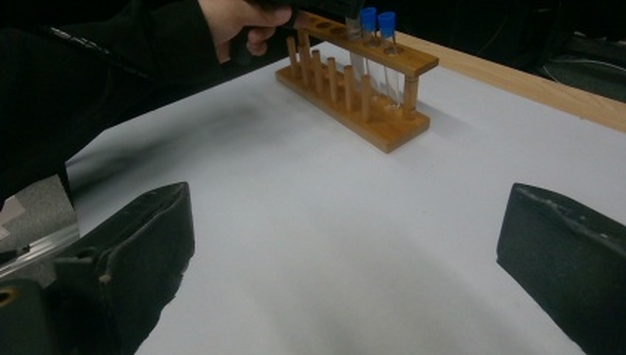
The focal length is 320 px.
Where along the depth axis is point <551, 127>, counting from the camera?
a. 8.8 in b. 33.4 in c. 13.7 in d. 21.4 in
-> c. 13.7 in
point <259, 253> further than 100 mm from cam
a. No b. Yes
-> b. Yes
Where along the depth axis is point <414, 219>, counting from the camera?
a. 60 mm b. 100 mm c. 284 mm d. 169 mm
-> c. 284 mm
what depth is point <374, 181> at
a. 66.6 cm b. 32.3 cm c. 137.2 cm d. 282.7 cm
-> b. 32.3 cm
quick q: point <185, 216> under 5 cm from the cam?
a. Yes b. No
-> b. No
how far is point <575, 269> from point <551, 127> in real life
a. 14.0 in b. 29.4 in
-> a. 14.0 in
